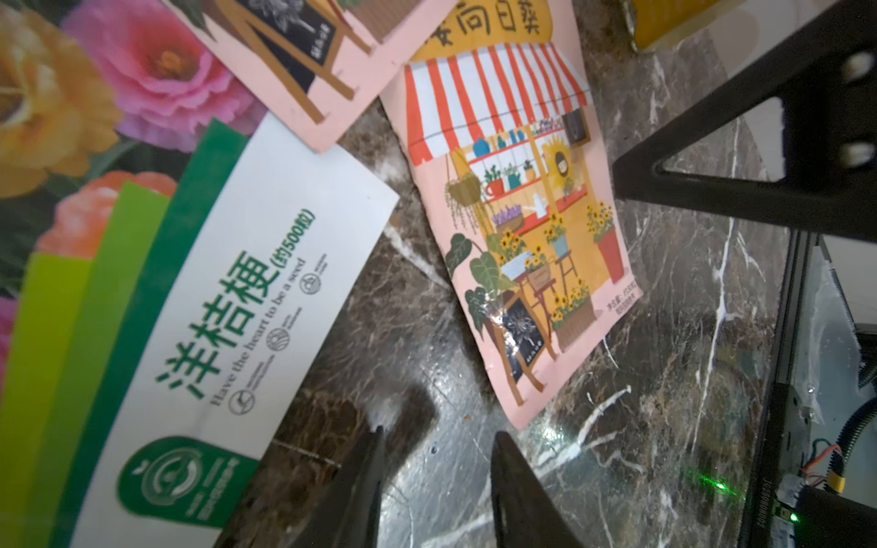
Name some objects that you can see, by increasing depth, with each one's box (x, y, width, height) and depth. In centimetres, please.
1. pink seed packet: [162, 0, 295, 153], 9.1 cm
2. pink seed packet: [381, 0, 261, 428], 12.2 cm

